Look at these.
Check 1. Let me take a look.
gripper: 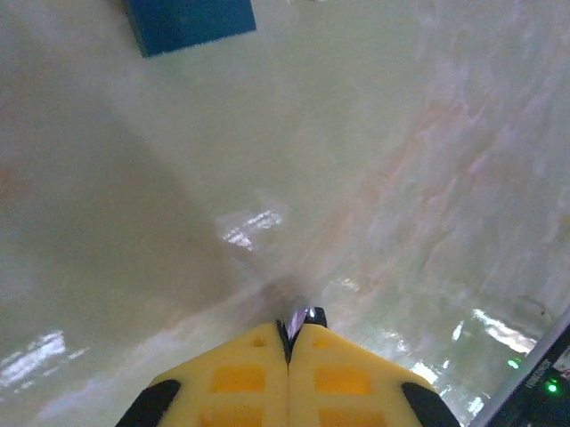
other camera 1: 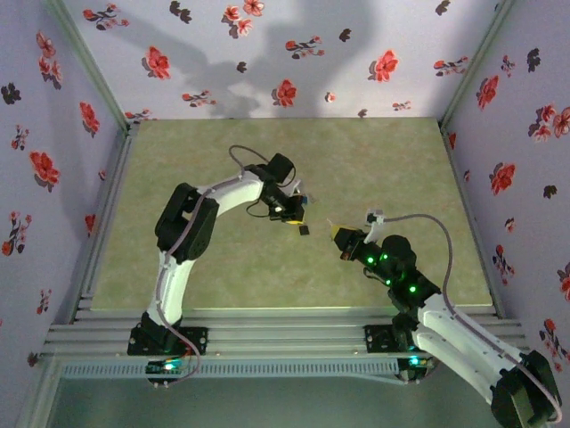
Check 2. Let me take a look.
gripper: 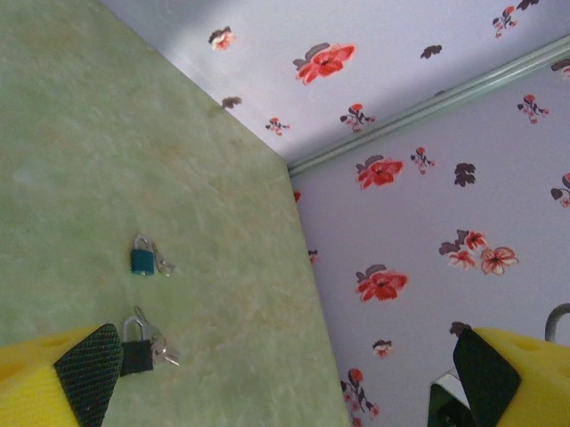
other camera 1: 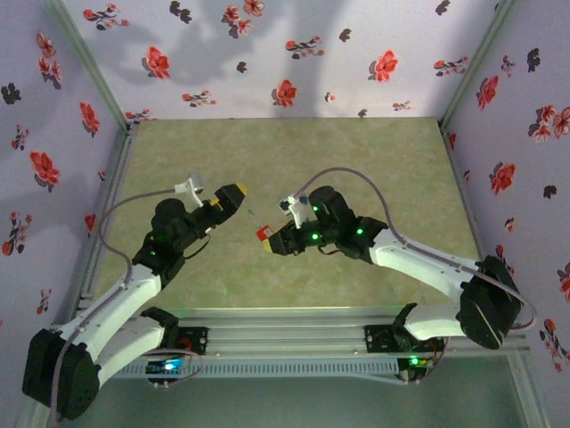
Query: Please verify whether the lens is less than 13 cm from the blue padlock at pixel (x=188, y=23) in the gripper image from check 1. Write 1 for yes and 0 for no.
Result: 1
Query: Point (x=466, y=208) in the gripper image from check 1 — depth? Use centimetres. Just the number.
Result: 17.1
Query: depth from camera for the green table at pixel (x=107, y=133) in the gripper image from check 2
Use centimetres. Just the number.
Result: 39.6
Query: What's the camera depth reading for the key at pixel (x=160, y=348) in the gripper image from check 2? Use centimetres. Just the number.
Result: 35.3
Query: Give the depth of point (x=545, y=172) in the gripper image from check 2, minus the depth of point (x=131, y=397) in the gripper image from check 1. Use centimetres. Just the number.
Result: 61.5
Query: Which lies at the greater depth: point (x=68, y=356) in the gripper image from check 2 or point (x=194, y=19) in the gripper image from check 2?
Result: point (x=194, y=19) in the gripper image from check 2
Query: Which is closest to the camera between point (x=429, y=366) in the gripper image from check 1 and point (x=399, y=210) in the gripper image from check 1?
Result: point (x=399, y=210) in the gripper image from check 1
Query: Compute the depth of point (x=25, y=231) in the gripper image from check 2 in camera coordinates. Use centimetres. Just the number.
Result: 27.8
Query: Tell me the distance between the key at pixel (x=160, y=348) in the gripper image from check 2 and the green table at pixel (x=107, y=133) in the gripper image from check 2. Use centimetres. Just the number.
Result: 24.4
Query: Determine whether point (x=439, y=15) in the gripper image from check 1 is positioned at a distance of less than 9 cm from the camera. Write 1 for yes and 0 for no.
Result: 0
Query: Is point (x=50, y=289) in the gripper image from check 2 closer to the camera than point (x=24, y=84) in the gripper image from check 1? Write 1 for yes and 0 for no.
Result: 0
